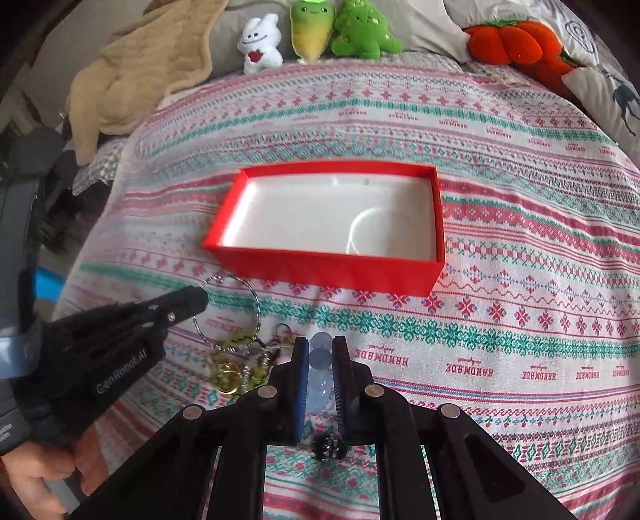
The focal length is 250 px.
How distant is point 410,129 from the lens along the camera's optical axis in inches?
10.52

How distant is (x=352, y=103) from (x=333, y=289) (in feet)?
0.922

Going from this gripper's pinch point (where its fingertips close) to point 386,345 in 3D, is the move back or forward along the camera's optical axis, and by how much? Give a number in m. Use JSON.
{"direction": "forward", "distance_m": 0.048}

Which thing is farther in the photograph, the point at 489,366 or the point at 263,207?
the point at 263,207

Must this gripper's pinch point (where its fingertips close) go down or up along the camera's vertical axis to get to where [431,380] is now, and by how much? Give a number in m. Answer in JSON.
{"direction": "down", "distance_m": 0.037}

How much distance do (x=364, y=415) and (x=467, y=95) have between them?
43.6 centimetres

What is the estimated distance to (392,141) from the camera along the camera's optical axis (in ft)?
0.848

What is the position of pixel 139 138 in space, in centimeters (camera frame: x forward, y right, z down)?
(47.1, -52.2, -40.9)

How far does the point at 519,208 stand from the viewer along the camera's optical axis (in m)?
0.186

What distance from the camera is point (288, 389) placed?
0.251ft

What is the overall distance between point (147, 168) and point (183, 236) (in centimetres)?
28.8

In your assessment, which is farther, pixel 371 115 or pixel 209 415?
pixel 371 115

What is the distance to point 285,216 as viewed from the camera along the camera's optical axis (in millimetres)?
203

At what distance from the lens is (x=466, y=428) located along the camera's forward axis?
51mm

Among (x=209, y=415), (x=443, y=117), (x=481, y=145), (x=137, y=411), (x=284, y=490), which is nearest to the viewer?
(x=209, y=415)

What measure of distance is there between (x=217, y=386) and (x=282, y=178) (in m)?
0.198

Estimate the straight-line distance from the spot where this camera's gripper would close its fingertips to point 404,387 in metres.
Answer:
0.078

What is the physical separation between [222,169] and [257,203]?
0.411ft

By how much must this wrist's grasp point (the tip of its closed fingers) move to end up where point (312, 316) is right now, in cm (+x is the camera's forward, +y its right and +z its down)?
(7.2, -0.8, -0.8)

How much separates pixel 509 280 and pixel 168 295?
270mm

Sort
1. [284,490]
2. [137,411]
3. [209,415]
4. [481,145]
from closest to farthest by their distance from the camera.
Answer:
[209,415] → [284,490] → [137,411] → [481,145]

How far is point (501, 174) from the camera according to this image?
212 millimetres

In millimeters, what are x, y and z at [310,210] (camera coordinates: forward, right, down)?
(199, -9, -59)

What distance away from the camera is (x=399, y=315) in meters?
0.185

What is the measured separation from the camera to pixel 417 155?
23.9 centimetres

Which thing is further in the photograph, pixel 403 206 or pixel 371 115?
pixel 371 115

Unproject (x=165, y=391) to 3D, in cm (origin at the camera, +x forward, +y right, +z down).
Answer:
(18.7, -15.2, 10.7)
